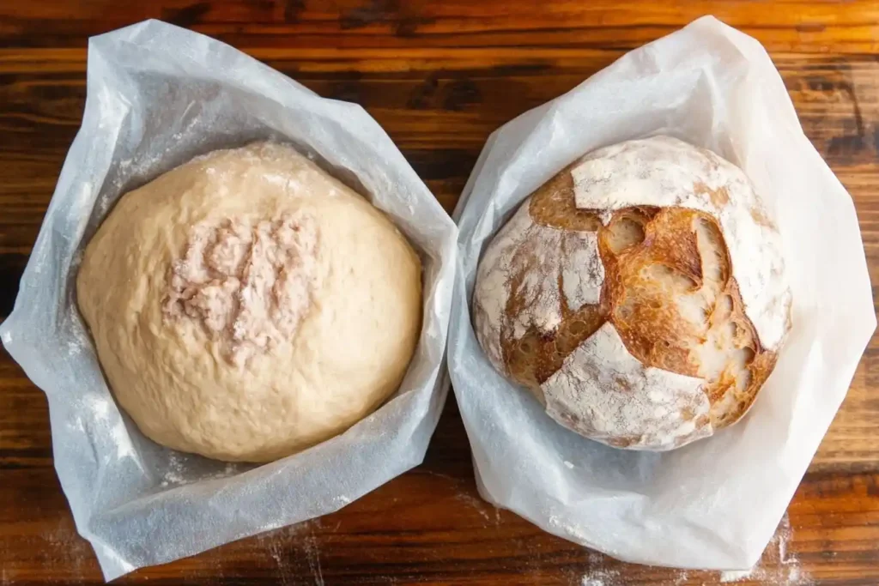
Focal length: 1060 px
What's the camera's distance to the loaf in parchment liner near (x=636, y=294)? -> Roughly 0.733m
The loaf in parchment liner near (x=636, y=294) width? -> Roughly 0.220m
